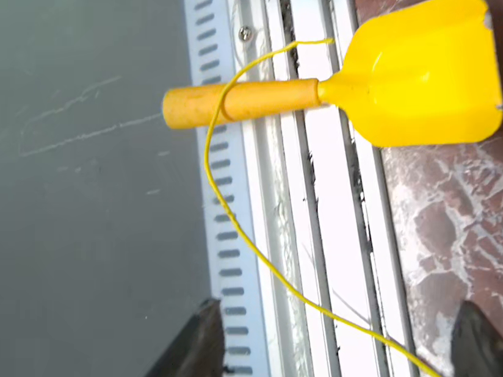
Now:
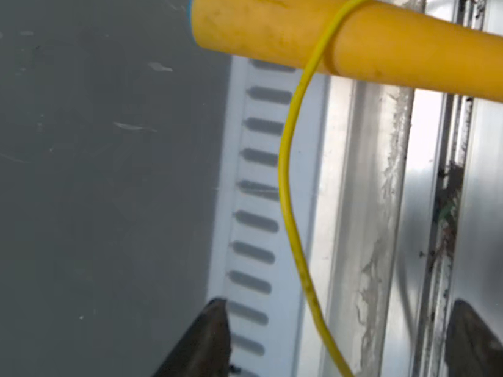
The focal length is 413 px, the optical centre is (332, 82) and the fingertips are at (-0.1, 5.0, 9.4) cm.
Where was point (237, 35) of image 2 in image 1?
[184, 116]
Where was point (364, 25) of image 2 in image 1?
[235, 93]
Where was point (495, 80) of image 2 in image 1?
[297, 98]
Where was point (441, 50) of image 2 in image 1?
[271, 93]
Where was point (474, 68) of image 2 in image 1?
[287, 95]
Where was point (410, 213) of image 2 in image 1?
[293, 181]
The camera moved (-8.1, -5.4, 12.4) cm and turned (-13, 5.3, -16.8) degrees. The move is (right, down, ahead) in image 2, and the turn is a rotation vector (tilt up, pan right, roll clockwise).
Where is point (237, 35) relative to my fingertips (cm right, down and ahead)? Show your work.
In image 1: (184, 116)
Lens distortion: small
With the camera's turn undone = (184, 116) rotated by (13, -5.3, 16.8) degrees = (147, -30)
Parallax in x = 147 − 237 = -90 px
Pixels from centre = 147 − 332 = -185 px
Depth = (focal length × move right − pixels from centre × move ahead) ÷ parallax = (413 × (-8.1) − (-185) × 12.4) ÷ (-90) = (-3345.3 − (-2294)) ÷ (-90) = -1051.3 ÷ (-90) = 11.7 cm
Right of the camera = (x − centre x) × depth ÷ focal length = (237 − 332) × 11.7 ÷ 413 = -2.7 cm
Down from the camera = (y − centre y) × depth ÷ focal length = (35 − 82) × 11.7 ÷ 413 = -1.3 cm
From the fingertips = (right, down, depth) − fingertips = (-2.7, -1.3, 11.7) − (-0.1, 5.0, 9.4) = (-2.6, -6.3, 2.3) cm
If I closed now, would that point be between the fingertips? no
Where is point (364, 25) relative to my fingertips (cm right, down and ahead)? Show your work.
In image 1: (235, 93)
Lens distortion: small
With the camera's turn undone = (235, 93) rotated by (13, -5.3, 16.8) degrees = (206, -38)
Parallax in x = 206 − 364 = -158 px
Pixels from centre = 206 − 332 = -126 px
Depth = (focal length × move right − pixels from centre × move ahead) ÷ parallax = (413 × (-8.1) − (-126) × 12.4) ÷ (-158) = (-3345.3 − (-1562.4)) ÷ (-158) = -1782.9 ÷ (-158) = 11.3 cm
Right of the camera = (x − centre x) × depth ÷ focal length = (364 − 332) × 11.3 ÷ 413 = 0.9 cm
Down from the camera = (y − centre y) × depth ÷ focal length = (25 − 82) × 11.3 ÷ 413 = -1.6 cm
From the fingertips = (right, down, depth) − fingertips = (0.9, -1.6, 11.3) − (-0.1, 5.0, 9.4) = (1.0, -6.6, 1.9) cm
If I closed now, would that point be between the fingertips? no
